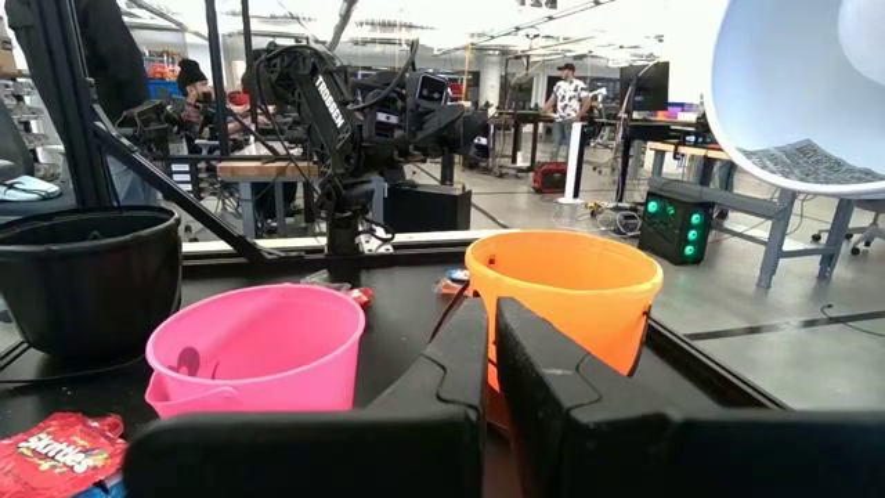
Sideways move to line up with the orange bowl at (567, 299), please. (Unit: cm)
Answer: right by 8.5
By how much should the gripper move forward to bring its tips level with the orange bowl at (567, 299)? (Unit: cm) Number only.
Answer: 21.2
